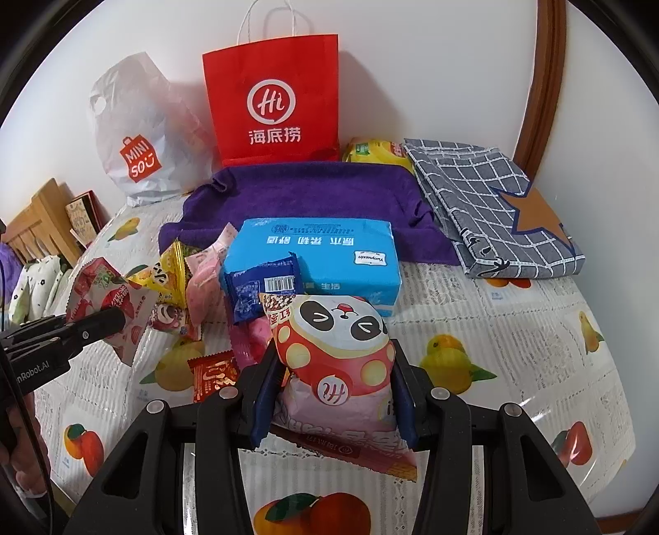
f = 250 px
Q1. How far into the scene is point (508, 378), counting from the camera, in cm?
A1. 18.6 centimetres.

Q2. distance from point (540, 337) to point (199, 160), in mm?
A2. 611 millimetres.

